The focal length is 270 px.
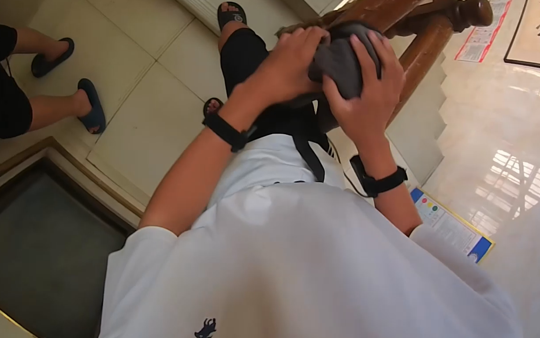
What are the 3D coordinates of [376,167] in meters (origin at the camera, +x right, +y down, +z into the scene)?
(0.155, -0.001, 0.374)

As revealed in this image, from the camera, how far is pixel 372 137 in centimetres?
35.7

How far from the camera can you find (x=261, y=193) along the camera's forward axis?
391 mm

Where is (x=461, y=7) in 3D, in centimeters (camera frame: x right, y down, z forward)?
(53.4, -42.1, 50.1)

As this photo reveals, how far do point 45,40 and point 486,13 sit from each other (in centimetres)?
167.0

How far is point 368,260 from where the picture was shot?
0.838 ft

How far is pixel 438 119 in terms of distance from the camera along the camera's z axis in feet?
5.35

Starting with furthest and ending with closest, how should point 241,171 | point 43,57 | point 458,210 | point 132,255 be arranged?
point 458,210
point 43,57
point 241,171
point 132,255

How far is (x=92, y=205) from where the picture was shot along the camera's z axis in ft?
3.71

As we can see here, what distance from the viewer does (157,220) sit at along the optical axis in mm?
337

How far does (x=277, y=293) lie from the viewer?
0.23 meters

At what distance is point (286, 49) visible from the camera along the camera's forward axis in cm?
36.2

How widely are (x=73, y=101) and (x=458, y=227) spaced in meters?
2.08

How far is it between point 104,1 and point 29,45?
0.44 m

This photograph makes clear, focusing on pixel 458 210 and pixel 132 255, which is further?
pixel 458 210

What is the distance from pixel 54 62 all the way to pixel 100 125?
42.6 centimetres

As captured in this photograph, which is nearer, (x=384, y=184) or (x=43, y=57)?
(x=384, y=184)

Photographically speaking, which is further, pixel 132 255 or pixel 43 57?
pixel 43 57

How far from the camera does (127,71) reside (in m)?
1.10

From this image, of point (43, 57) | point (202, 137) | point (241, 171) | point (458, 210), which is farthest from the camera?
point (458, 210)

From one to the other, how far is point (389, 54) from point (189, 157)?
304 millimetres

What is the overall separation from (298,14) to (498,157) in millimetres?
1524

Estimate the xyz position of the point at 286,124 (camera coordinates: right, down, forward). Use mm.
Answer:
(30, -83, 499)
